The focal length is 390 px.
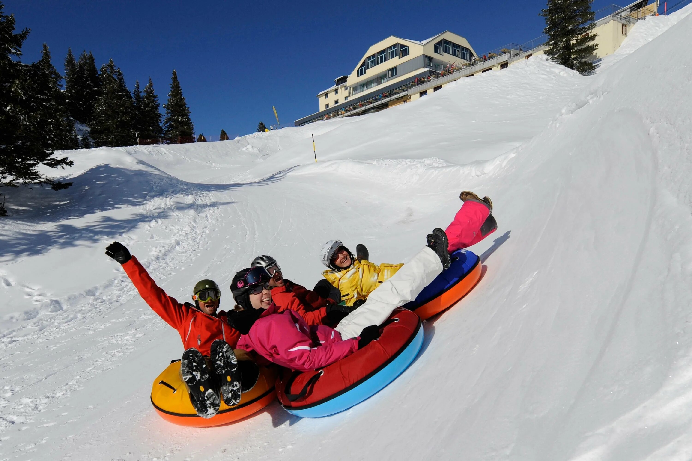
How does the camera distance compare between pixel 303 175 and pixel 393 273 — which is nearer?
pixel 393 273

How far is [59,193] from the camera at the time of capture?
11859 mm

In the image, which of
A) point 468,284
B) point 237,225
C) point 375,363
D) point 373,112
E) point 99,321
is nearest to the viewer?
point 375,363

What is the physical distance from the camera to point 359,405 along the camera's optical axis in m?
3.11

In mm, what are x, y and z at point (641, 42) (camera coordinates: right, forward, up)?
(22282, 29656, 14184)

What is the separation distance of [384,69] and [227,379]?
50.7 metres

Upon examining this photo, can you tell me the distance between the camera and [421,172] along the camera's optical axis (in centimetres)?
1109

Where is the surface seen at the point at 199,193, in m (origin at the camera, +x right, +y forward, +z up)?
(-5.08, 13.63, 1.30)

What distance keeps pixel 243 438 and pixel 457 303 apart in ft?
7.75

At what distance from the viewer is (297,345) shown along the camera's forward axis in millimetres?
3025

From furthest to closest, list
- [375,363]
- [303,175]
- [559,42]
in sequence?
[559,42]
[303,175]
[375,363]

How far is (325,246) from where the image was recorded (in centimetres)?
404

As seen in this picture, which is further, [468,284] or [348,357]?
[468,284]

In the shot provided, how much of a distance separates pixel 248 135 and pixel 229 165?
22.4 feet

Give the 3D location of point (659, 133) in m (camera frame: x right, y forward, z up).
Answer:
(2.42, 3.03, 0.75)

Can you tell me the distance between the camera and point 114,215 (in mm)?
10633

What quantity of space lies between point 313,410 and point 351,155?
16.8 m

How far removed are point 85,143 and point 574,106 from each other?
42549 mm

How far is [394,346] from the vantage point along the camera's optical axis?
3102 millimetres

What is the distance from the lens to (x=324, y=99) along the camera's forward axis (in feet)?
201

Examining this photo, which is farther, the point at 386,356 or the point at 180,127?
the point at 180,127

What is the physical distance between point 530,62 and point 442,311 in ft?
84.3

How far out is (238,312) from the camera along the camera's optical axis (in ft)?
12.9
